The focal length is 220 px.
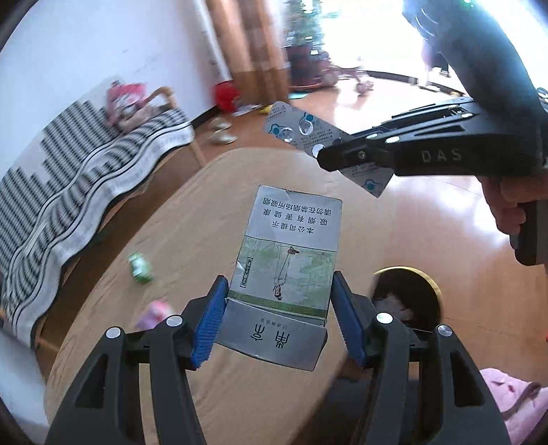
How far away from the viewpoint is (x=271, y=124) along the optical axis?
0.167 metres

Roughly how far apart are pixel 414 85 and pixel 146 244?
366.0cm

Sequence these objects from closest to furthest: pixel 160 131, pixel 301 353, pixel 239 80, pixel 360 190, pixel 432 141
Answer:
1. pixel 432 141
2. pixel 301 353
3. pixel 360 190
4. pixel 160 131
5. pixel 239 80

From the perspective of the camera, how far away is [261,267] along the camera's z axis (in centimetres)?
12.0

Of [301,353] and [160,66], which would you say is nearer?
[301,353]

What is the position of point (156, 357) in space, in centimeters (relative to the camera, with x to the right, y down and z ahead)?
(-3.8, 4.4, 5.3)

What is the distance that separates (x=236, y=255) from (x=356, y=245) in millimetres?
214

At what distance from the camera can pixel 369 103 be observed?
6.114ft

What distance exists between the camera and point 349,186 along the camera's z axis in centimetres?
45.2

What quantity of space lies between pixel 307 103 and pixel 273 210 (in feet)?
7.473

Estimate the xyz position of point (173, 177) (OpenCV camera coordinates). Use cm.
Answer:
(-77.4, -34.6, 153.7)

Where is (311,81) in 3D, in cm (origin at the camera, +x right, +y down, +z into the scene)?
(44.8, -171.3, 223.5)

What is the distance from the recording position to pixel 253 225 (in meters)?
0.131

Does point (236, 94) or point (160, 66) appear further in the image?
point (236, 94)

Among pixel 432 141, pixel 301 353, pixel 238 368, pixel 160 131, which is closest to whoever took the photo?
pixel 432 141

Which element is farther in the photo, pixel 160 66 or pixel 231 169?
pixel 160 66

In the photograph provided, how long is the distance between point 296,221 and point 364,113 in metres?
2.053

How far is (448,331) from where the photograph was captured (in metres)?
0.058

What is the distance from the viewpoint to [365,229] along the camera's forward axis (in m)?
0.375

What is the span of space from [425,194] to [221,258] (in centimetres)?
108.0

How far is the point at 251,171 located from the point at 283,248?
0.457m

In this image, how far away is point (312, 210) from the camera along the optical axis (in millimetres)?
133

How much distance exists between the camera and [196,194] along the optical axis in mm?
538
